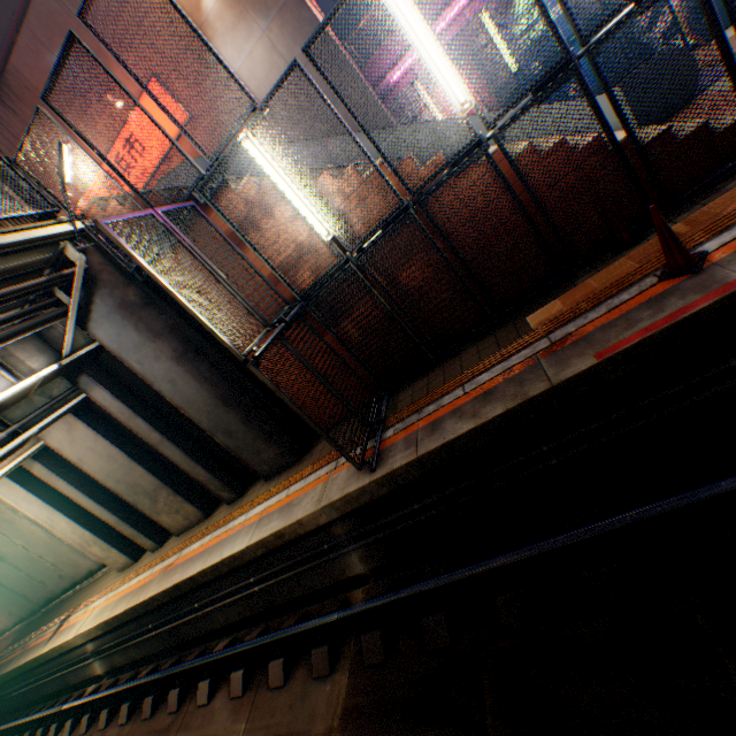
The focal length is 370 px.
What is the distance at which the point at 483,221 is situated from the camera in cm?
579

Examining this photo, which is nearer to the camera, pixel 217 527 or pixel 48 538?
pixel 217 527

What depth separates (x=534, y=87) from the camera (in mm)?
4711

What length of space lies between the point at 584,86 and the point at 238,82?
4570 millimetres

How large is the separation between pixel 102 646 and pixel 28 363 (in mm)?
8439

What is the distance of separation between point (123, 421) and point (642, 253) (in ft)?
33.8

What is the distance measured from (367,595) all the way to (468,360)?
3.94 metres

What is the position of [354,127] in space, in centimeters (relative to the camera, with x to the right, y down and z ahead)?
(-45, -823, 1257)

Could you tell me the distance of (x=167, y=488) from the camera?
9.41m

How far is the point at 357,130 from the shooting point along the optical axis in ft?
41.4

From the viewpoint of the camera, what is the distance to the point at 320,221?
5.85 meters

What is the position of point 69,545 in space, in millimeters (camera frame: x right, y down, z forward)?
(-10720, 6382, 13219)

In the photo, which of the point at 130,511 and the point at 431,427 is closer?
the point at 431,427

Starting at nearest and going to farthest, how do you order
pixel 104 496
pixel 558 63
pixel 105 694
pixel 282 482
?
pixel 558 63
pixel 282 482
pixel 105 694
pixel 104 496

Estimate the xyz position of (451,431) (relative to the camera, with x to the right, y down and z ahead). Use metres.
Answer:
(1.15, 0.88, 5.06)

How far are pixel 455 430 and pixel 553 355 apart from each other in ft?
5.20

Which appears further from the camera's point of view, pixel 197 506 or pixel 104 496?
pixel 104 496

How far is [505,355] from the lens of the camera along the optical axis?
5469mm

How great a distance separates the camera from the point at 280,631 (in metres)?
5.82

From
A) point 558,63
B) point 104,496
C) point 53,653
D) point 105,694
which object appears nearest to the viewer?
point 558,63

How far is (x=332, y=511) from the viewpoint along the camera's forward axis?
604 cm

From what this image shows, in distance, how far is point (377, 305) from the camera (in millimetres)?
6734

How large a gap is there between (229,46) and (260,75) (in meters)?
1.22
